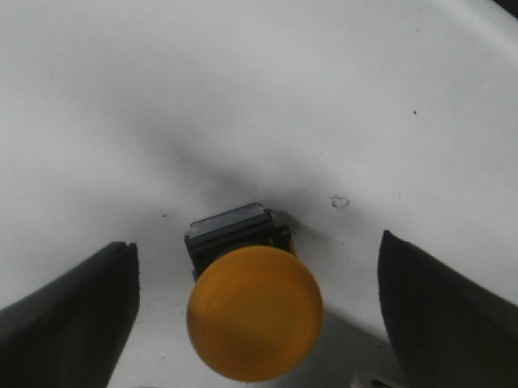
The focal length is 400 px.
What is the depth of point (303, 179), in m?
0.186
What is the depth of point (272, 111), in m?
0.180
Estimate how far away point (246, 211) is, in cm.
17.0
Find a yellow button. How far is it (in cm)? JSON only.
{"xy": [256, 311], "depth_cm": 10.9}
